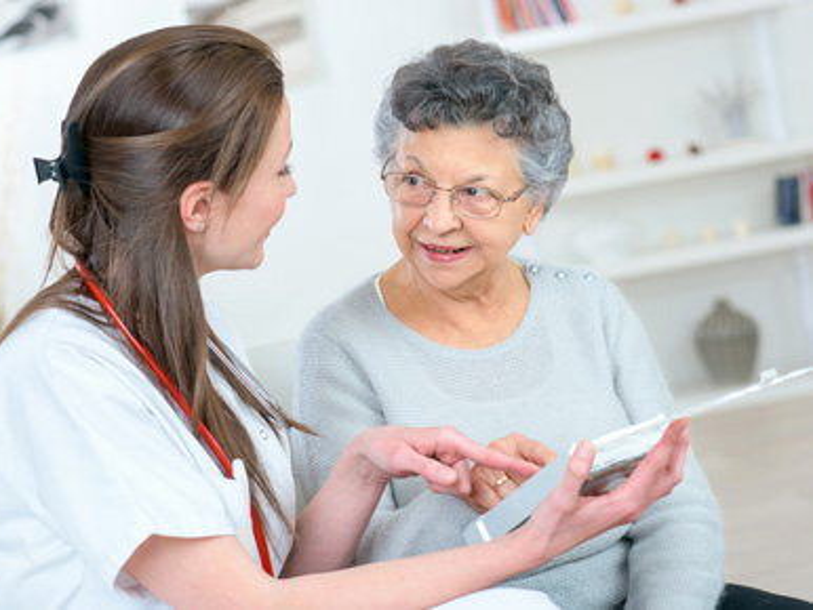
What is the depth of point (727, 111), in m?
5.191
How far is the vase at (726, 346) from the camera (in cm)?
509.0
